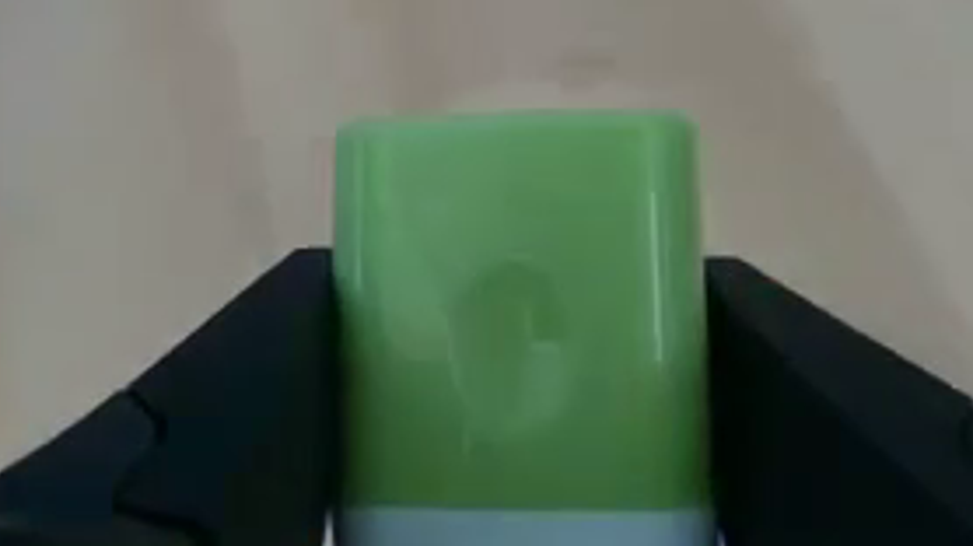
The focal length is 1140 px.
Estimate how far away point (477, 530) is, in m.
0.087
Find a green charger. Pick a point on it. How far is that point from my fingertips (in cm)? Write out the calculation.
Where the fingertips would meet: at (507, 304), depth ≈ 11.0 cm
Green charger: at (519, 215), depth ≈ 9.2 cm
Forward = object depth − fingertip depth = 9.2 − 11.0 = -1.8 cm
Right of the fingertips ≈ -0.1 cm
Down from the fingertips ≈ -1.0 cm
Straight-line distance = √(forward² + right² + down²) = √((-1.8)² + (-0.1)² + (-1.0)²) = 2.1 cm
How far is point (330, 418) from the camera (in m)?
0.091
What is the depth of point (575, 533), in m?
0.086
